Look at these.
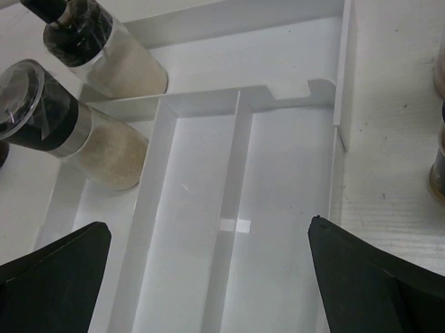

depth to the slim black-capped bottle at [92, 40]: 293 mm
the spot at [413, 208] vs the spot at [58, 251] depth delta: 134 mm
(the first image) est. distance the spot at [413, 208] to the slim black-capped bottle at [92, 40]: 276 mm
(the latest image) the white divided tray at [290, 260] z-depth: 257 mm
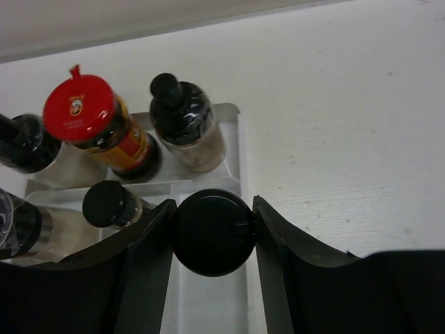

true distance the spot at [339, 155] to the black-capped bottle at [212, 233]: 257 mm
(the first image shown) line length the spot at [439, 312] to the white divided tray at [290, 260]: 203 mm
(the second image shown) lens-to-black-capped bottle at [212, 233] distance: 123 mm
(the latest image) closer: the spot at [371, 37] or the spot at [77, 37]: The spot at [371, 37]
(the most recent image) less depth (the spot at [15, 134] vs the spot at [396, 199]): The spot at [15, 134]
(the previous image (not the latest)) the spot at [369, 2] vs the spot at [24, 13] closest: The spot at [369, 2]
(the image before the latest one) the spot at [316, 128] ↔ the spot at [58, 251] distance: 226 mm
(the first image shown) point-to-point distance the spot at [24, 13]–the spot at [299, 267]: 600 mm
